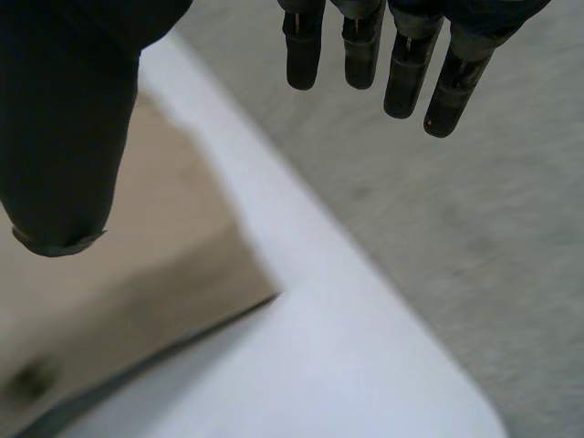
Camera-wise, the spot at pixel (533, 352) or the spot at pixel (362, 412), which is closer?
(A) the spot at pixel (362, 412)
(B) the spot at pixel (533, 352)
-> (A) the spot at pixel (362, 412)
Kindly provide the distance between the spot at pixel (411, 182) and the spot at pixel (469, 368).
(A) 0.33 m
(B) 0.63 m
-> (A) 0.33 m
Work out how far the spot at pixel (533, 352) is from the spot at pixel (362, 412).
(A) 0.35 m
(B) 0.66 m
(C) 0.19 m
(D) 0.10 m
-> (A) 0.35 m
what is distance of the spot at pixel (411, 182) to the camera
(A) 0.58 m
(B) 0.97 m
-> (A) 0.58 m
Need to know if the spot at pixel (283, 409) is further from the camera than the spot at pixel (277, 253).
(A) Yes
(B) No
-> (B) No
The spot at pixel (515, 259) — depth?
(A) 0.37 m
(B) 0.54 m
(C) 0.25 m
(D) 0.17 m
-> (B) 0.54 m
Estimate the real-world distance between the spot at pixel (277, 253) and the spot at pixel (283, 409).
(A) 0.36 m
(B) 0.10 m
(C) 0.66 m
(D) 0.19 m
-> (D) 0.19 m
